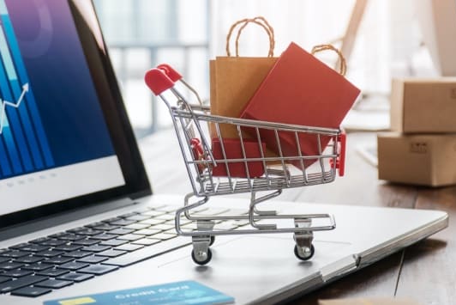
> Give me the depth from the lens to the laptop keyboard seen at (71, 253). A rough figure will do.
About 82 centimeters.
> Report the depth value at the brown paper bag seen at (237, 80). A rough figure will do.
80 centimeters, roughly.
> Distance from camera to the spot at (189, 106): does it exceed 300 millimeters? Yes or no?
yes
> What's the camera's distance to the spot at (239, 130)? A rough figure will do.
Roughly 78 centimeters.
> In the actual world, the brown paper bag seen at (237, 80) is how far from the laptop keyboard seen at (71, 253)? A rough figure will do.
~14 centimeters
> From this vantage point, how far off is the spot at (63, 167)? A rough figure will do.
Close to 98 centimeters.
